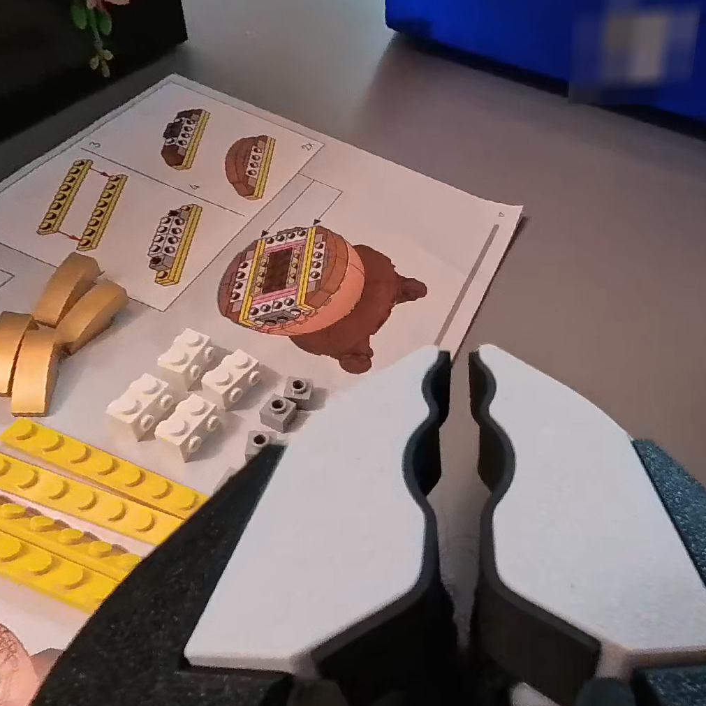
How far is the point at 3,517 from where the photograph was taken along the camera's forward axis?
0.515 feet

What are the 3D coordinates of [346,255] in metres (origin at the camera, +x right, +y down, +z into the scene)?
(0.001, -0.037, 0.229)

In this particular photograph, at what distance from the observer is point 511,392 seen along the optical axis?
10.4 centimetres

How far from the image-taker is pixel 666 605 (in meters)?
0.060

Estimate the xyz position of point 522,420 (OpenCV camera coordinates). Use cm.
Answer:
(3.1, 1.2, 9.6)

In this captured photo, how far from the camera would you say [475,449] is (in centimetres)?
17.9

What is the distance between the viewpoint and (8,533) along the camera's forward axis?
154mm

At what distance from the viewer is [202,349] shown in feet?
0.614

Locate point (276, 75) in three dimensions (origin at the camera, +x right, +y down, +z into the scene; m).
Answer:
(-0.032, -0.136, 0.302)

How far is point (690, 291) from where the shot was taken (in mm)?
229

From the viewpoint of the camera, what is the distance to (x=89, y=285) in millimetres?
209

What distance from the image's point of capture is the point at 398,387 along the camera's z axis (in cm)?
11.0
